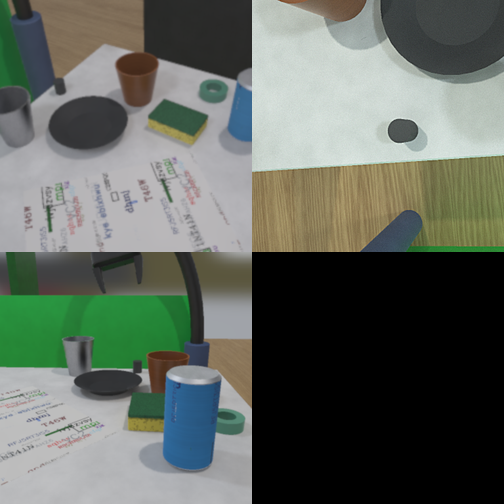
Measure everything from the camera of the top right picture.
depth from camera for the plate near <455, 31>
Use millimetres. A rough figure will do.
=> 308 mm.
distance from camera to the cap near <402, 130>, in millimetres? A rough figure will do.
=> 299 mm.
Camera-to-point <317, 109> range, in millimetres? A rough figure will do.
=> 368 mm.
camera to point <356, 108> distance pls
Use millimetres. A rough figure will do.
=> 351 mm.
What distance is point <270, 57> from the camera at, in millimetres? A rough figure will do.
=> 392 mm.
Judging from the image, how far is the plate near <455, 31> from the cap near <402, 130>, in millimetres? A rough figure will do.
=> 115 mm.
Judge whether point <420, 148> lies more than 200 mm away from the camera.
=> Yes.
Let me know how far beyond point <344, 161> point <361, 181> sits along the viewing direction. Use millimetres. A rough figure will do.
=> 767 mm.
